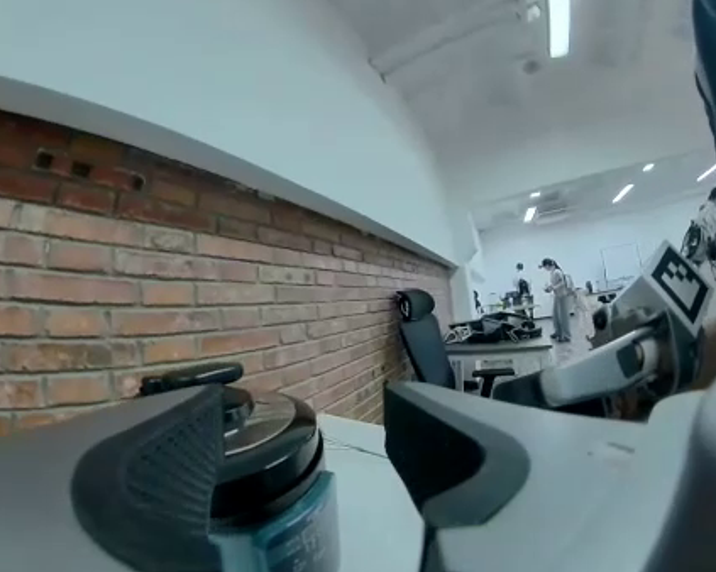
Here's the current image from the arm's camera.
From where the picture was taken, pixel <515, 268> is about 4.87 m away.
Looking through the camera, pixel <359, 447> is about 0.57 m away.
Between pixel <105, 298> and pixel <488, 325>, the one closer to the camera is pixel <105, 298>.
Comparing how far pixel <505, 185> and pixel <506, 385> are from the camera, the nearer is pixel <506, 385>.
